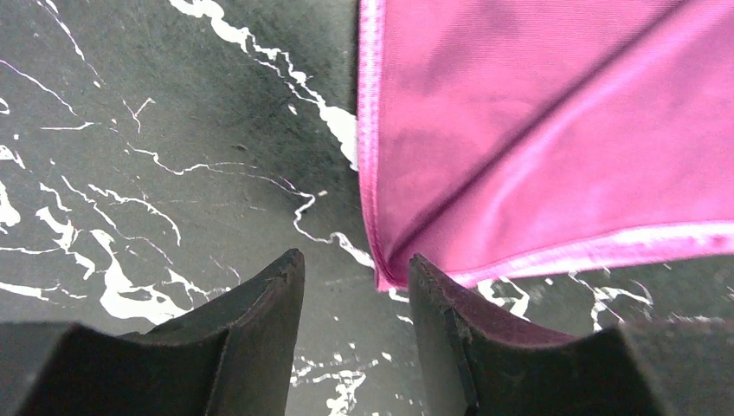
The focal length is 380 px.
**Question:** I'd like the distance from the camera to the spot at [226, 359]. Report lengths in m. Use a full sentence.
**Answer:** Measured from the camera, the spot at [226, 359] is 0.065 m away.

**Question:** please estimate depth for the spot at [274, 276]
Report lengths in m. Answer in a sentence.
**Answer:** The distance from the camera to the spot at [274, 276] comes out to 0.111 m.

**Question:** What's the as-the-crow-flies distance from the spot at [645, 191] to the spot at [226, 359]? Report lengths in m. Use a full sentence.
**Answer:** The segment joining the spot at [645, 191] and the spot at [226, 359] has a length of 0.195 m.

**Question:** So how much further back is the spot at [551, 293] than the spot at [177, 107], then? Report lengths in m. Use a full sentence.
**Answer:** Taking the spot at [177, 107] as the reference, the spot at [551, 293] is farther away by 0.073 m.

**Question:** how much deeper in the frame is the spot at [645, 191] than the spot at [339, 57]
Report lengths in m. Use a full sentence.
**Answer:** Along the viewing axis, the spot at [645, 191] lies beyond the spot at [339, 57] by 0.042 m.

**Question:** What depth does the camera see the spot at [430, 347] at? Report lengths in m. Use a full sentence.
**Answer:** Along the camera's viewing axis, the spot at [430, 347] is 0.101 m out.

